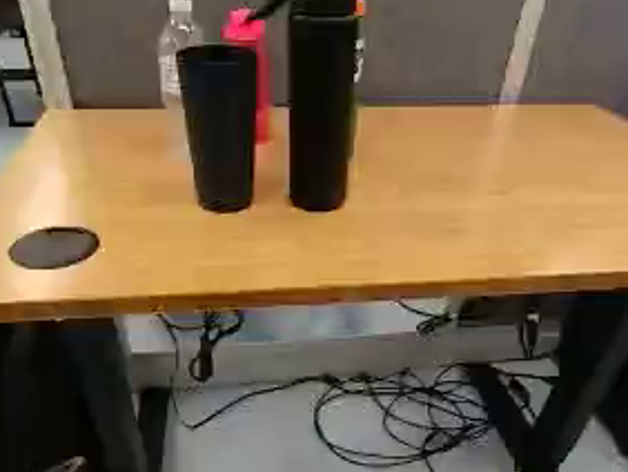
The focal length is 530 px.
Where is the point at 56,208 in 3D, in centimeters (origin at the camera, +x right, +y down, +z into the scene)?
(-31.5, -3.2, 66.3)

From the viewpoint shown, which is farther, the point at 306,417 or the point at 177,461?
the point at 306,417

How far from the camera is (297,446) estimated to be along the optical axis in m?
1.172

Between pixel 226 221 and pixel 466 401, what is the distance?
95.9 cm

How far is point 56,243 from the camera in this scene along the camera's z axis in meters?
0.584

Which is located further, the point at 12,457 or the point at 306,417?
the point at 306,417

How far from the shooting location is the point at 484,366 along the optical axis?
4.752 ft

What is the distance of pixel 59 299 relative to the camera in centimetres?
49.1

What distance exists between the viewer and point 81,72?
1004 mm

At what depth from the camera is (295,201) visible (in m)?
0.695

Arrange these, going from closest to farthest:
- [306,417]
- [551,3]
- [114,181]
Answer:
[114,181]
[551,3]
[306,417]

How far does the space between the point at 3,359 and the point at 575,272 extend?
2.733ft

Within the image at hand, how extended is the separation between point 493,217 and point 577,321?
0.491 m

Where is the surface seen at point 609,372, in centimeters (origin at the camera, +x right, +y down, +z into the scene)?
(55.9, 26.0, 99.7)

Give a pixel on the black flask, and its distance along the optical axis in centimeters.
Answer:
(319,103), 62.6 centimeters

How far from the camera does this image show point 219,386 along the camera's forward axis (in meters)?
1.342

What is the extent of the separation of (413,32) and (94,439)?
94.5 cm

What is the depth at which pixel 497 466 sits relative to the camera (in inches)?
45.20
